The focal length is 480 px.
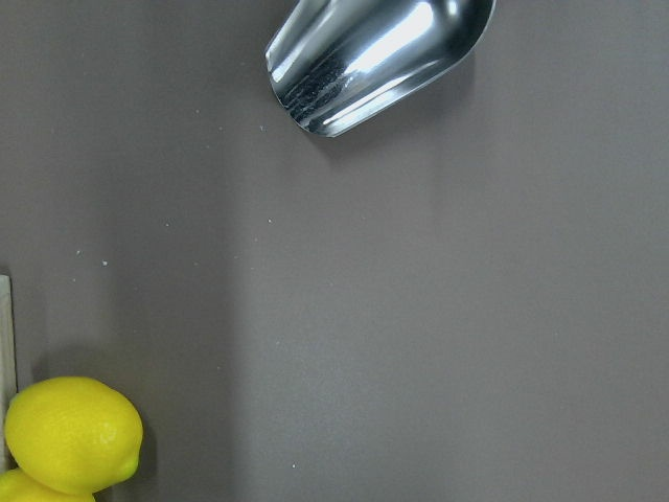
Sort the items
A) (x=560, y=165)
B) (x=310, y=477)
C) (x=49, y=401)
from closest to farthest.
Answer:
(x=49, y=401) < (x=560, y=165) < (x=310, y=477)

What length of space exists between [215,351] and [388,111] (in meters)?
0.208

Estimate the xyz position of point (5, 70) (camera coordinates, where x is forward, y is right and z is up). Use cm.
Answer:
(32.2, -22.1, 12.0)

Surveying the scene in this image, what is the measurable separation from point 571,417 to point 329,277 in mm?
207

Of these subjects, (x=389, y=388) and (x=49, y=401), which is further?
(x=389, y=388)

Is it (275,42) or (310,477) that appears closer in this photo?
(275,42)

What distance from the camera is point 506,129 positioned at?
330mm

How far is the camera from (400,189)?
1.097ft

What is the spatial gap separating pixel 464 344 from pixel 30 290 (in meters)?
0.311

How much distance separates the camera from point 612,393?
0.355 m

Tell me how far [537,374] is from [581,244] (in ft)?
0.326

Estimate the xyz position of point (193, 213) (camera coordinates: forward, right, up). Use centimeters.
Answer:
(33.5, -9.8, 2.5)

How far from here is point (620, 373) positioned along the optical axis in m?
0.353

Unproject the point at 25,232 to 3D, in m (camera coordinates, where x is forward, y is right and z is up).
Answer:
(0.335, -0.216, 0.012)

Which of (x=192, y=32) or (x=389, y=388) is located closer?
(x=192, y=32)

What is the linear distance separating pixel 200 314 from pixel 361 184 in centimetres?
14.6

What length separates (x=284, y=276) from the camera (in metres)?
0.341

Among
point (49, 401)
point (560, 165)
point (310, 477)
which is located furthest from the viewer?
point (310, 477)

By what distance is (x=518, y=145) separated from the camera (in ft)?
1.088

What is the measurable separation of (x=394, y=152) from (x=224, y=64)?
128 millimetres

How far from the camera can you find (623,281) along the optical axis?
1.130 feet

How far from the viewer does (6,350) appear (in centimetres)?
33.6

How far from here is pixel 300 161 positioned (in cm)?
33.1
